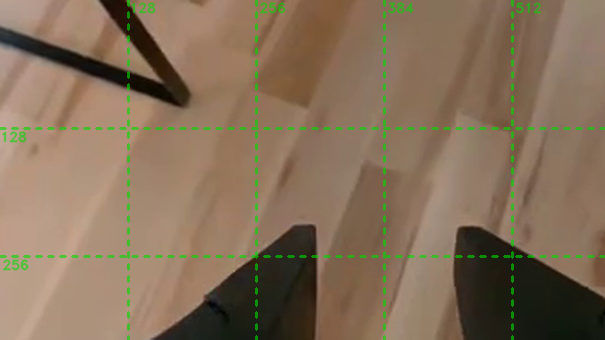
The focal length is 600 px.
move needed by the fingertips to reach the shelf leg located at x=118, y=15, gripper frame 11.0 cm left; 2.3 cm up; 17.1 cm forward
